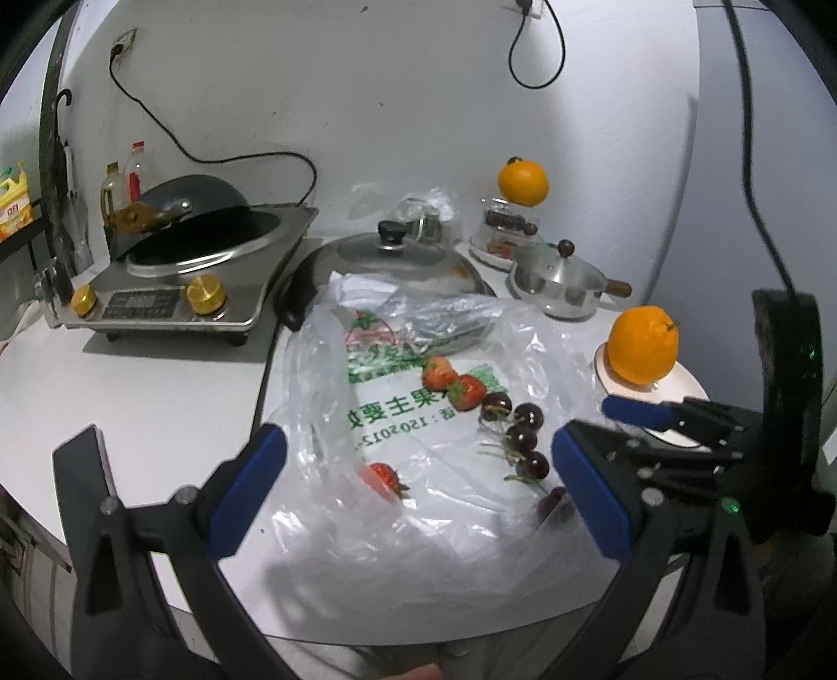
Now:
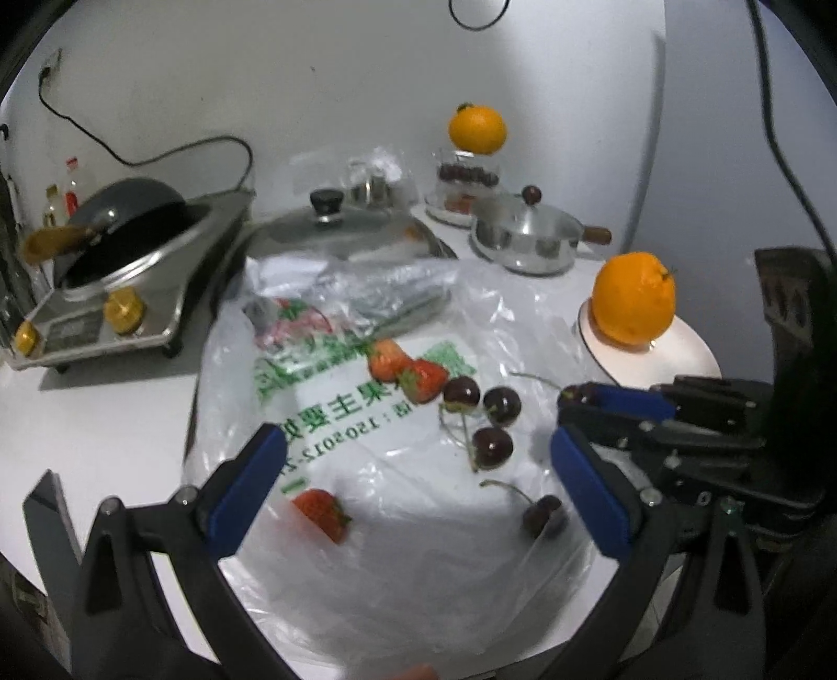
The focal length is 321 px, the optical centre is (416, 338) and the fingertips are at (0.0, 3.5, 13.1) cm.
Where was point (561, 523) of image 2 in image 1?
[569, 510]
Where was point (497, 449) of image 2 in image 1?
[522, 451]
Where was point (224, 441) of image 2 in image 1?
[318, 413]
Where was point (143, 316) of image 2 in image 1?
[224, 304]
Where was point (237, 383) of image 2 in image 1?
[331, 369]
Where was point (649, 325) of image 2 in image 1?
[653, 368]
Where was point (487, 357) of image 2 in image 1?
[518, 381]
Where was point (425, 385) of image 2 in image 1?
[469, 395]
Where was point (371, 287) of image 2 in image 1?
[432, 312]
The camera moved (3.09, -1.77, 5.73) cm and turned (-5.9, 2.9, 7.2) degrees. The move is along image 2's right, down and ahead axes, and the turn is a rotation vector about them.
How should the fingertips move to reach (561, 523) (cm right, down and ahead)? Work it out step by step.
Same point in image 1: (569, 510)
Lens distortion: significant, but it mostly cancels in the depth
Without the rotation = (569, 510) rotated by (5.9, -2.9, -7.2) degrees = (560, 448)
Disparity in y = 448 - 523 = -75 px
Pixels from centre = 448 - 338 = 110 px
Depth = (focal length × move down - pixels from centre × move ahead) / disparity = (321 × (-1.77) - 110 × 5.73) / (-75) = (-568.17 - 630.3) / (-75) = -1198.47 / (-75) = 16.0 cm
Right of the camera ≈ 8.9 cm
Down from the camera ≈ 11.4 cm
Offset = (right, down, depth) - fingertips = (8.9, 11.4, 16.0) - (0.0, 3.5, 13.1) = (8.9, 7.9, 2.9) cm
If I closed now, would that point be between the fingertips? no
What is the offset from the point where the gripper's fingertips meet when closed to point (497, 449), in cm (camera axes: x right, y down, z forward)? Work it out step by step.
Same point in image 1: (522, 451)
Lens distortion: small
Without the rotation = (522, 451) rotated by (5.9, -2.9, -7.2) degrees = (512, 401)
Disparity in y = 401 - 449 = -48 px
Pixels from centre = 401 - 338 = 63 px
Depth = (focal length × move down - pixels from centre × move ahead) / disparity = (321 × (-1.77) - 63 × 5.73) / (-48) = (-568.17 - 360.99) / (-48) = -929.16 / (-48) = 19.4 cm
Right of the camera ≈ 5.2 cm
Down from the camera ≈ 7.1 cm
Offset = (right, down, depth) - fingertips = (5.2, 7.1, 19.4) - (0.0, 3.5, 13.1) = (5.2, 3.6, 6.3) cm
If I closed now, would that point be between the fingertips? no
